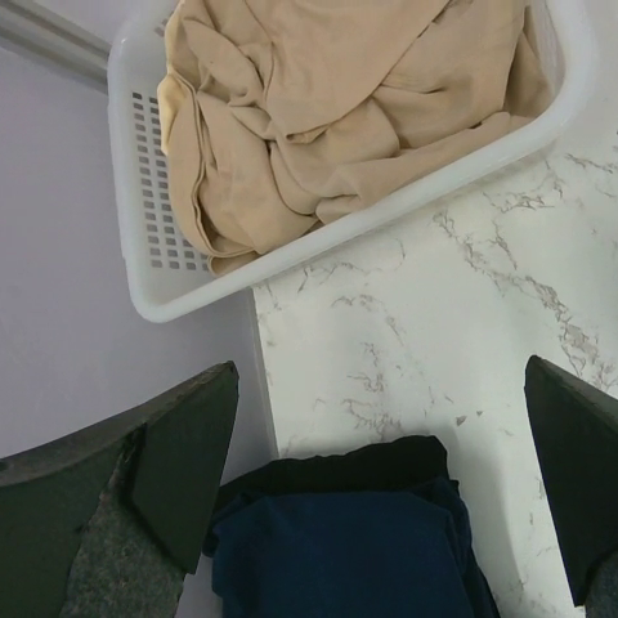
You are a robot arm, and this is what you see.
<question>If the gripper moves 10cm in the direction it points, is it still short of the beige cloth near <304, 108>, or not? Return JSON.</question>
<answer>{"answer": true}</answer>
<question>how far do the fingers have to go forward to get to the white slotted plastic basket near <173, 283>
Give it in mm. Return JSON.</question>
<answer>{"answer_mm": 188}</answer>
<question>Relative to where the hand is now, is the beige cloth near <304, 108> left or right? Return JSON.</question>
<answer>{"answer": "left"}</answer>
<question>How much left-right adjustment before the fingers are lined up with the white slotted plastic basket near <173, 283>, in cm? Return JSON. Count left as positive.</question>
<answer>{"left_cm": 16.4}</answer>
